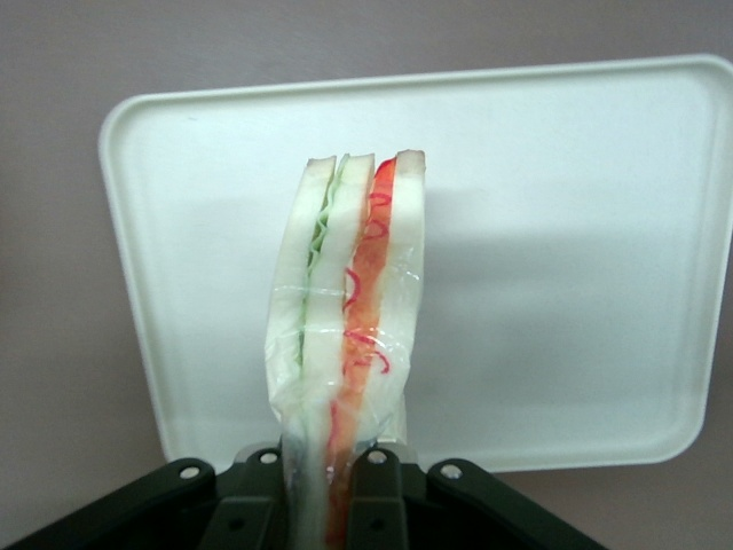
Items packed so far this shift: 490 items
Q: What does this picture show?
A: A black gripper holds a sandwich in clear wrapping above a white rectangular tray with rounded corners.
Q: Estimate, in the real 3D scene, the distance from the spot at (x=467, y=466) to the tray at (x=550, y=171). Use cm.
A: Roughly 21.8 centimeters.
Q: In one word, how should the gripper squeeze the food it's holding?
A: Gently
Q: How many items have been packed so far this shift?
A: 490 items
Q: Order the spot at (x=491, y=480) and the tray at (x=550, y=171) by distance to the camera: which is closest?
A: The spot at (x=491, y=480) is closer to the camera.
